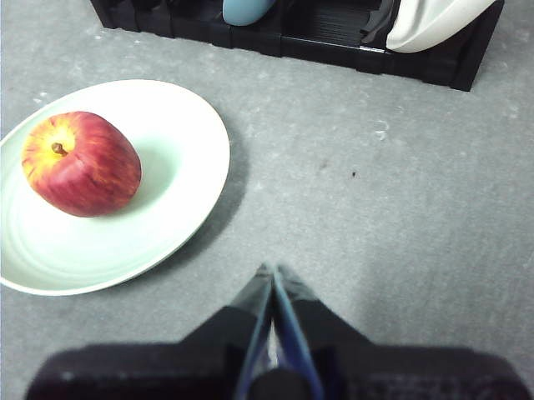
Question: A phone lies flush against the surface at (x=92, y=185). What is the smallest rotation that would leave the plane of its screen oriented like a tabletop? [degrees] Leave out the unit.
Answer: 79

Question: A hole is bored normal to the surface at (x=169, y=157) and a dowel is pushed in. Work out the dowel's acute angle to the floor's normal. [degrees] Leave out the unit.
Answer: 8

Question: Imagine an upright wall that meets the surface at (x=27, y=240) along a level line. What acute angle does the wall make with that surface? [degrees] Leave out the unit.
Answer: 72

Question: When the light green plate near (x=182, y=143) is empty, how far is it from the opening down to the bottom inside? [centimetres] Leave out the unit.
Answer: 2.4

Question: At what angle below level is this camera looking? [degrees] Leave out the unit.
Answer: 57

